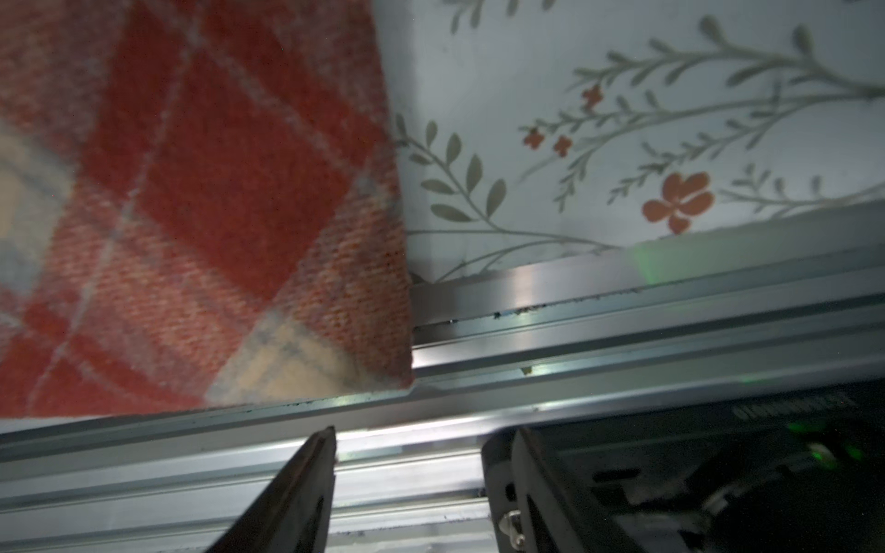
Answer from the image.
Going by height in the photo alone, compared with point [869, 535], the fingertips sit higher.
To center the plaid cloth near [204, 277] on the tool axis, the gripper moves 0.063 m to the left and 0.049 m up.
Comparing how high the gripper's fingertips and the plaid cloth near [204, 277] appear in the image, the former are lower.
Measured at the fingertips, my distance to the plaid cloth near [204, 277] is 0.081 m.
